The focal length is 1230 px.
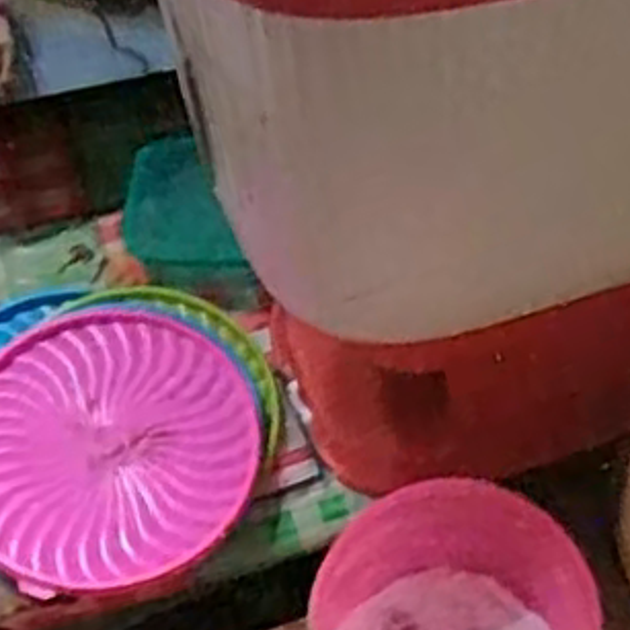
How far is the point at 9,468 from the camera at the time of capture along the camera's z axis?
2.170 ft

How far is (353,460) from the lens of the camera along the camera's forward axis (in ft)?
2.296

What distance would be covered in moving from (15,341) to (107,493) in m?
0.101

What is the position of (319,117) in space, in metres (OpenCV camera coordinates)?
(0.002, -0.082, 0.517)

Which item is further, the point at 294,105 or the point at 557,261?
the point at 557,261

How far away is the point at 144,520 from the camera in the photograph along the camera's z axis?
65.6 cm

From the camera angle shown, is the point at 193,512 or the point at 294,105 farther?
the point at 193,512

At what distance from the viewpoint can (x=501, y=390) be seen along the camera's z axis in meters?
0.671

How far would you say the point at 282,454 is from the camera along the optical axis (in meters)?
0.685

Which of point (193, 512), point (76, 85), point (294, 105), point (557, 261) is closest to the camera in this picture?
point (294, 105)

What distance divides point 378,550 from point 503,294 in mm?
136

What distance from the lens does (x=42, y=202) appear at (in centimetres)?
81.0

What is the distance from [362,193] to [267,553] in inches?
8.98

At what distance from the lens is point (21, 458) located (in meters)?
0.664

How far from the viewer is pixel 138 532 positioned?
0.655 meters

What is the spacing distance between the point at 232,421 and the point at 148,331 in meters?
0.074

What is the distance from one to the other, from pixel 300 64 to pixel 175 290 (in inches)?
10.40

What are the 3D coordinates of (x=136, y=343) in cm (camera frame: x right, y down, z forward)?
(-9.8, 1.6, 69.6)

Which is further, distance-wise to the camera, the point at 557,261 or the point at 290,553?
the point at 290,553

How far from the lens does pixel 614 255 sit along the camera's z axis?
1.855 feet

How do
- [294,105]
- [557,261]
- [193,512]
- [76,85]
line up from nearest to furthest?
[294,105] → [557,261] → [193,512] → [76,85]

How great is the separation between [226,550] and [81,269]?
0.211 meters

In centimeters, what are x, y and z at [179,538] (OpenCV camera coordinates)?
(-7.0, 11.7, 65.2)
